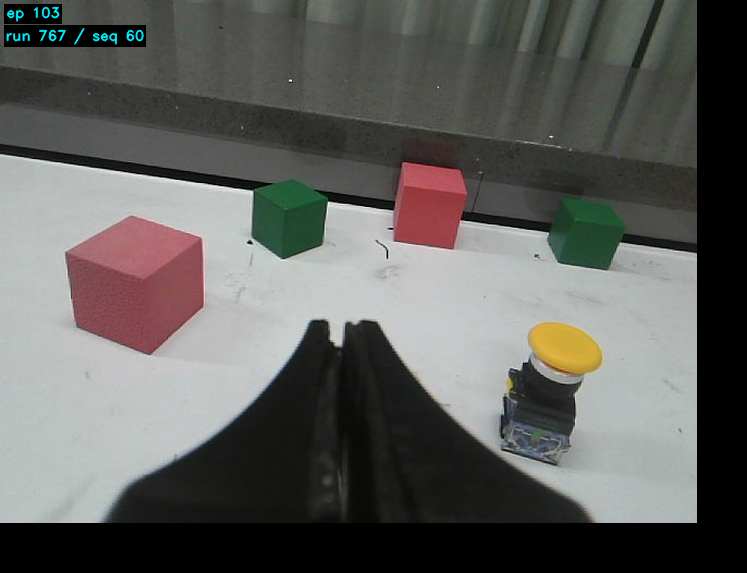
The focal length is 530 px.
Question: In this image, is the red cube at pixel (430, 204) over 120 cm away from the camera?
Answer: nope

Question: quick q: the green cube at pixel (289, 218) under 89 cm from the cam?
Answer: yep

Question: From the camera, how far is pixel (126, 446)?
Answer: roughly 28.2 cm

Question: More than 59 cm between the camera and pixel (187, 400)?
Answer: nope

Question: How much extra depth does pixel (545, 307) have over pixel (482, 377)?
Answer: roughly 8.6 cm

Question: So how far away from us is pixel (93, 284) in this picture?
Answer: roughly 33.0 cm

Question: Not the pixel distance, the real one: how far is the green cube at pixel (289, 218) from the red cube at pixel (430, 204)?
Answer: roughly 13.4 cm

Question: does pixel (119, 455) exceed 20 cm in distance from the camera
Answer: yep

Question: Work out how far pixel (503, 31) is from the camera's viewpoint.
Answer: roughly 107.6 cm

